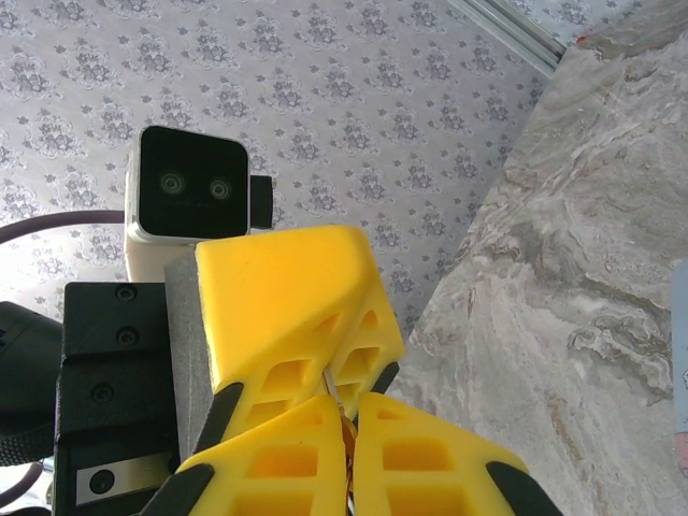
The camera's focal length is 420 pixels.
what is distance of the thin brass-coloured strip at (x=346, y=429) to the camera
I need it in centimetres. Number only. 7.5
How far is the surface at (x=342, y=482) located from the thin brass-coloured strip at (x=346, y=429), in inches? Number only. 0.6
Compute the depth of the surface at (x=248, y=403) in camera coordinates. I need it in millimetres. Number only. 90
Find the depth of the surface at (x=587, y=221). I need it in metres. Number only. 0.448
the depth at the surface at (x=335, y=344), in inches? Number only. 3.6
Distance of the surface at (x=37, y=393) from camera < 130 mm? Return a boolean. false
